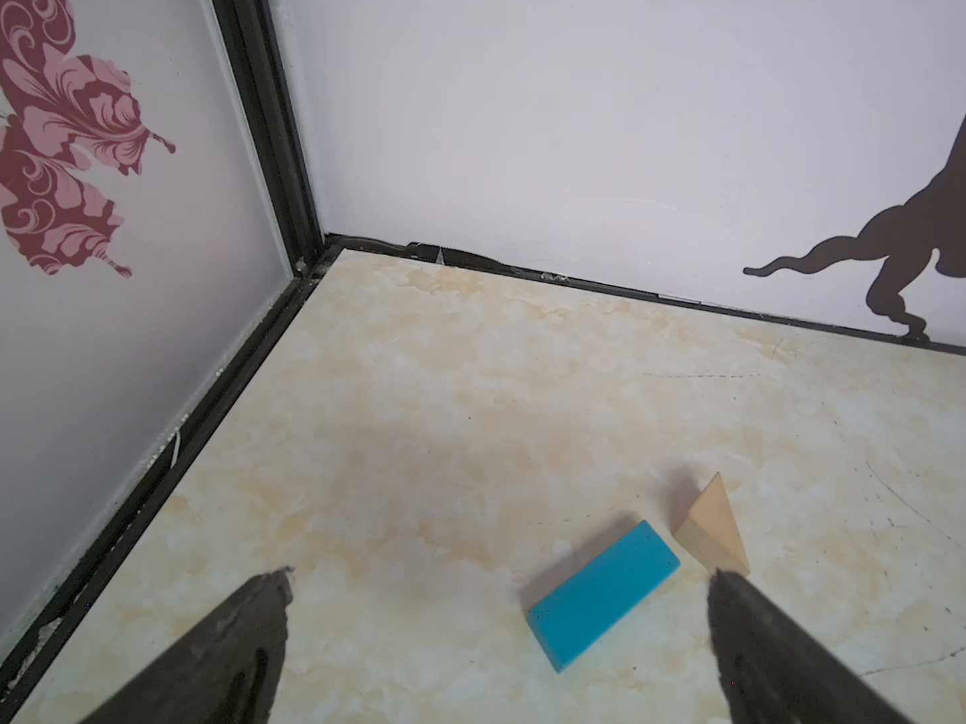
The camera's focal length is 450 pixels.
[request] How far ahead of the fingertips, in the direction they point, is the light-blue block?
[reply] 8.9 cm
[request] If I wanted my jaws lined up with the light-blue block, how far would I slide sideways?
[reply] 4.6 cm to the right
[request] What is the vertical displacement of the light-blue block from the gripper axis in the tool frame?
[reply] 13.8 cm down
